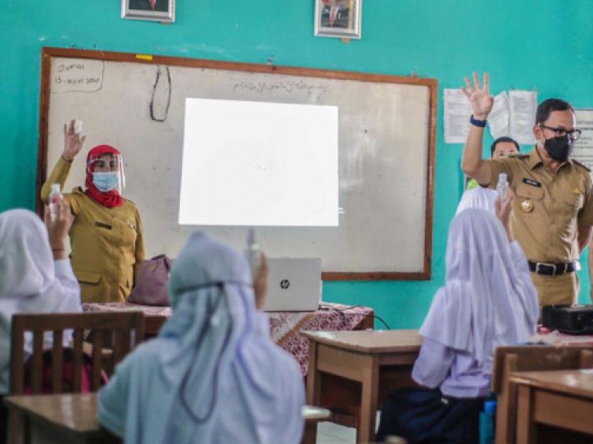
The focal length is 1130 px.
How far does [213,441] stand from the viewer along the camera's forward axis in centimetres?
251

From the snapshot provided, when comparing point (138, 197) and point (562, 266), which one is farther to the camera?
point (138, 197)

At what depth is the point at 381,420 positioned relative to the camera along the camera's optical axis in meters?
3.99

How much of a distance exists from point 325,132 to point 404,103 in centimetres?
59

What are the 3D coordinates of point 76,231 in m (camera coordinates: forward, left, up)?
(5.80, 1.11, -0.05)

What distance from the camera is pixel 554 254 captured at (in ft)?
18.1

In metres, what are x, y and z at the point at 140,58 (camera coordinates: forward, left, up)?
(6.44, 0.88, 0.92)

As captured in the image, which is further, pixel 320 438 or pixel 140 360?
pixel 320 438

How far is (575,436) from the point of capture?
139 inches

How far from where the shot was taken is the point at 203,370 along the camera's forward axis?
2.50m

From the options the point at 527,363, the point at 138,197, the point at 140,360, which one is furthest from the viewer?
the point at 138,197

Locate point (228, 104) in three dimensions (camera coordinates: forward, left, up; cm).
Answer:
(669, 40, 69)

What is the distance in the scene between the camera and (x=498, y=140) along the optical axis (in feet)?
24.3

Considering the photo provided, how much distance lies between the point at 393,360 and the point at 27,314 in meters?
1.48

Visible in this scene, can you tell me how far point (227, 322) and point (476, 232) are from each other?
170 centimetres

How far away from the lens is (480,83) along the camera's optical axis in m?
7.38

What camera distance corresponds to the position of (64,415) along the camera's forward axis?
289cm

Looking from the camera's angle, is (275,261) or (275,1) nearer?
(275,261)

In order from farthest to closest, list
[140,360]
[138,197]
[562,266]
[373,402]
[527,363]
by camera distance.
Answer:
[138,197], [562,266], [373,402], [527,363], [140,360]

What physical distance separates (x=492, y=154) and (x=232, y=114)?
1.83 meters

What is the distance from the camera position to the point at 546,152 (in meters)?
5.47

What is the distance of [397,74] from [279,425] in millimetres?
4889

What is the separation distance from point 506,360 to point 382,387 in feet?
3.33
